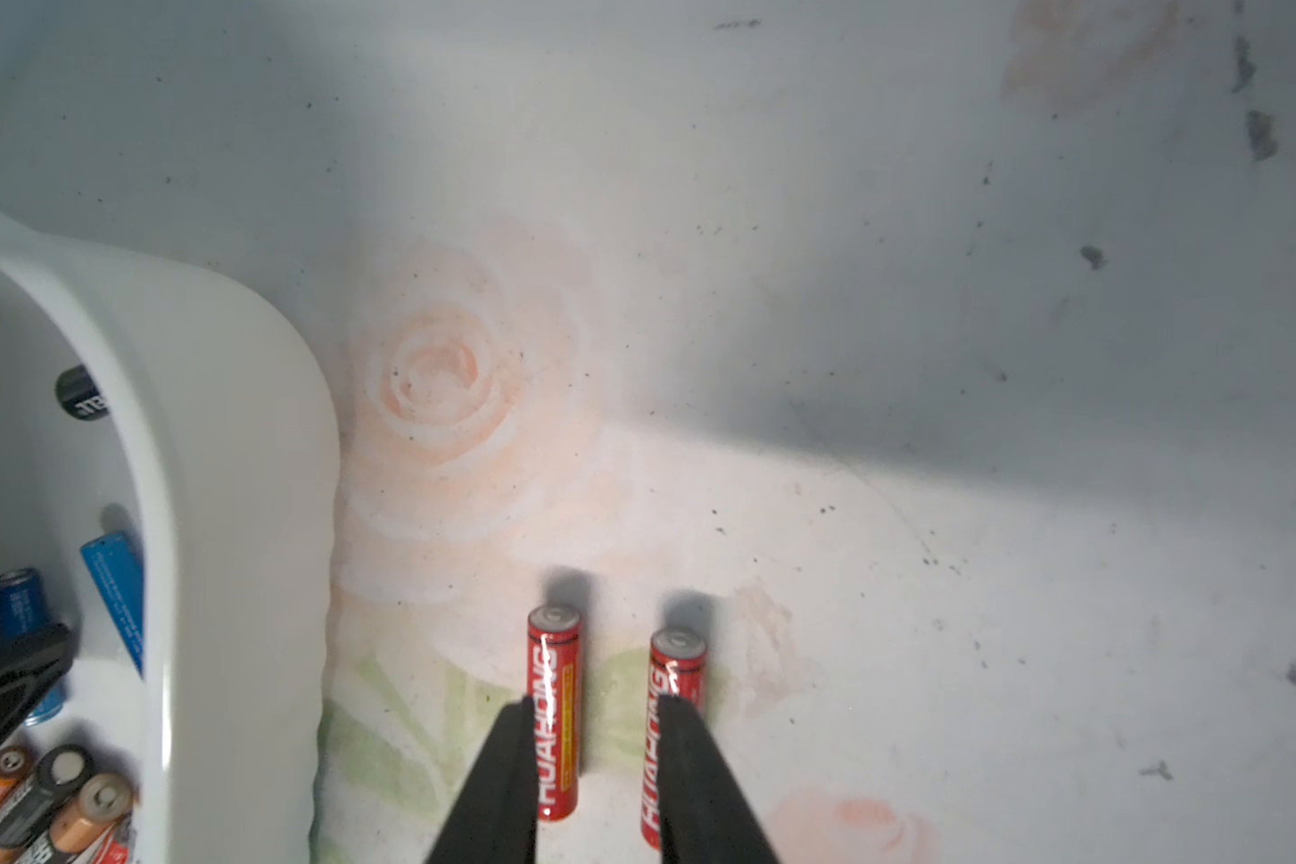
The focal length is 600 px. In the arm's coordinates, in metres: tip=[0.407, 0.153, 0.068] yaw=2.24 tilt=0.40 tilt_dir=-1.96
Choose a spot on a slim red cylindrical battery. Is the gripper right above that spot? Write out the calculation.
Slim red cylindrical battery: at (552, 624)
Going straight down, the gripper lands at: (623, 567)
Gap right in the image ≈ -0.016 m
Gap up in the image ≈ -0.012 m
Image right, in the arm's axes = (cos(yaw), sin(yaw)) = (cos(2.24), sin(2.24)) = (-0.620, 0.784)
Image up, in the arm's axes = (-sin(yaw), cos(yaw)) = (-0.784, -0.620)
Move = gap right × image right + gap up × image up = -0.016 × (-0.620, 0.784) + (-0.012) × (-0.784, -0.620) = (0.019, -0.005) m
New position = tip + move = (0.407, 0.153) + (0.019, -0.005) = (0.426, 0.148) m
Length of the move = √(0.019² + (-0.005)²) = 0.01965 m
Lined up (within 0.02 m)? 0.01965 < 0.02, so yes
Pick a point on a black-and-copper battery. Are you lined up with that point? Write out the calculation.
Black-and-copper battery: at (59, 777)
Going straight down, the gripper lands at: (623, 567)
Gap right in the image ≈ -0.171 m
Gap up in the image ≈ -0.075 m
Image right, in the arm's axes = (cos(yaw), sin(yaw)) = (cos(2.24), sin(2.24)) = (-0.620, 0.784)
Image up, in the arm's axes = (-sin(yaw), cos(yaw)) = (-0.784, -0.620)
Move = gap right × image right + gap up × image up = -0.171 × (-0.620, 0.784) + (-0.075) × (-0.784, -0.620) = (0.165, -0.088) m
New position = tip + move = (0.407, 0.153) + (0.165, -0.088) = (0.572, 0.065) m
Length of the move = √(0.165² + (-0.088)²) = 0.187 m
Lined up (within 0.02 m)? 0.187 ≥ 0.02, so no
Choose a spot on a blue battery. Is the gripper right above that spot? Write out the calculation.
Blue battery: at (17, 588)
Going straight down, the gripper lands at: (623, 567)
Gap right in the image ≈ -0.181 m
Gap up in the image ≈ -0.019 m
Image right, in the arm's axes = (cos(yaw), sin(yaw)) = (cos(2.24), sin(2.24)) = (-0.620, 0.784)
Image up, in the arm's axes = (-sin(yaw), cos(yaw)) = (-0.784, -0.620)
Move = gap right × image right + gap up × image up = -0.181 × (-0.620, 0.784) + (-0.019) × (-0.784, -0.620) = (0.127, -0.130) m
New position = tip + move = (0.407, 0.153) + (0.127, -0.130) = (0.534, 0.023) m
Length of the move = √(0.127² + (-0.130)²) = 0.182 m
Lined up (within 0.02 m)? 0.182 ≥ 0.02, so no
